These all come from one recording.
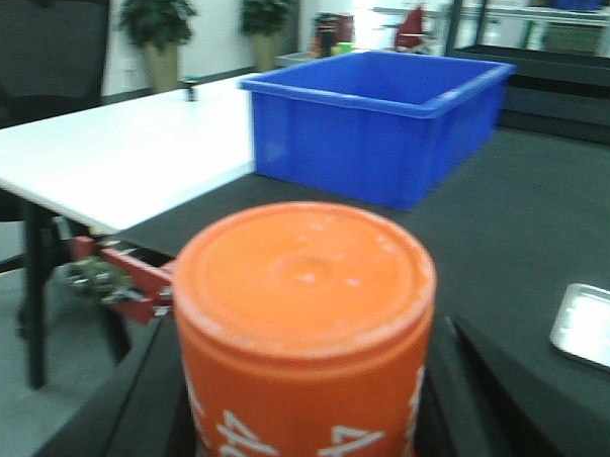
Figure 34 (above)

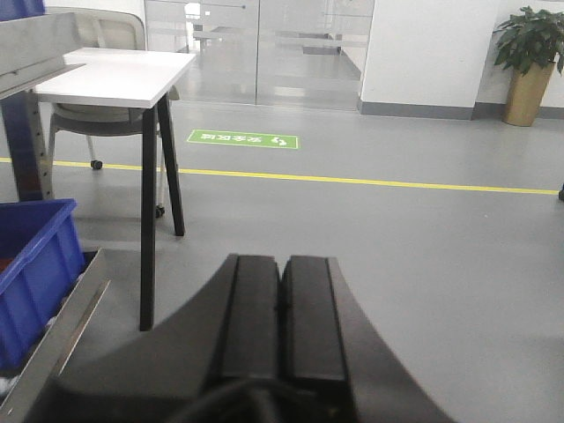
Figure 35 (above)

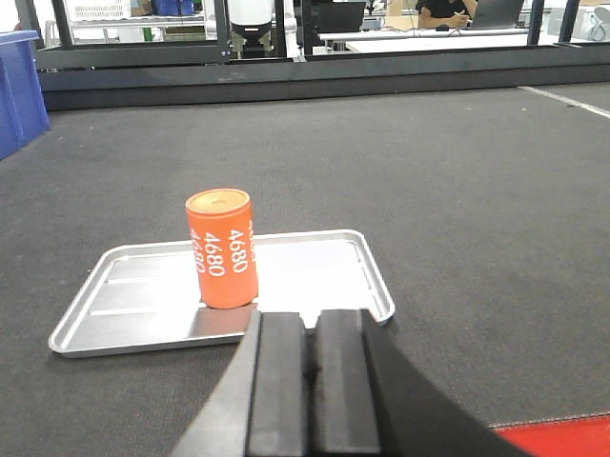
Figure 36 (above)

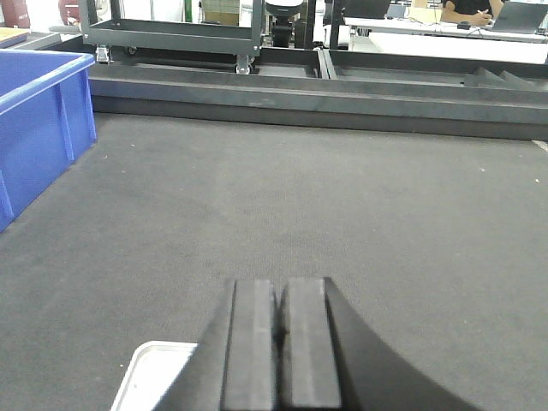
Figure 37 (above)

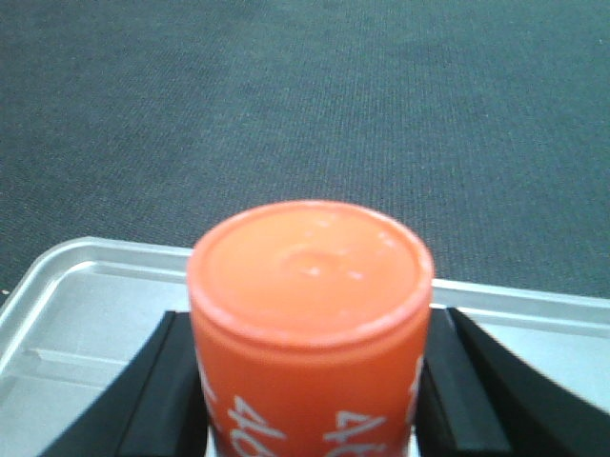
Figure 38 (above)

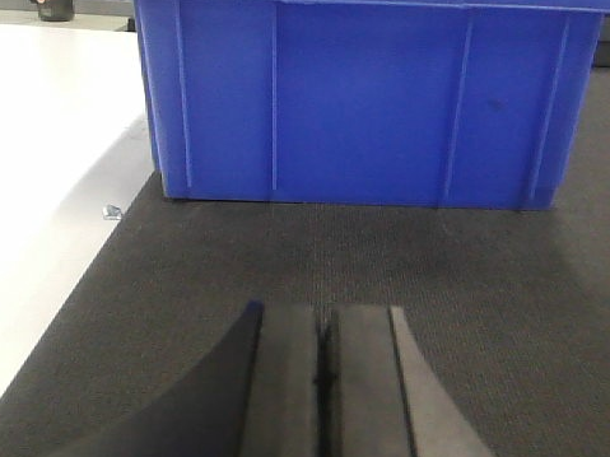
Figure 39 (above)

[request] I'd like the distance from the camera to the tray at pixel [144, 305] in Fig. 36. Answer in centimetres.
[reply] approx. 36.5 cm
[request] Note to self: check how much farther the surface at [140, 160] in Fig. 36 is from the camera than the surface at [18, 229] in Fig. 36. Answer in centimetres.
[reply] approx. 20.2 cm
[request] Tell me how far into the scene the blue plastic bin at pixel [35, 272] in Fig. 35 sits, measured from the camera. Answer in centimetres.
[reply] approx. 85.7 cm
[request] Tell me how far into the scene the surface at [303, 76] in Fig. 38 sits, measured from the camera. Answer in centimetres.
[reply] approx. 30.8 cm
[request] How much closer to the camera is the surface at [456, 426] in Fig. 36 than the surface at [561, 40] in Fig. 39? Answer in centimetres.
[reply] 36.1 cm
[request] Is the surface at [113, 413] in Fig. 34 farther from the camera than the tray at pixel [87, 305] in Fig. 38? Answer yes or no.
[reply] no
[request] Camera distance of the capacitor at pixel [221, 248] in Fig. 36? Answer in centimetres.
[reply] approx. 33.8 cm
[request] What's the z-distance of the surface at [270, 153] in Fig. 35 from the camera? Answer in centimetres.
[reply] approx. 286.7 cm
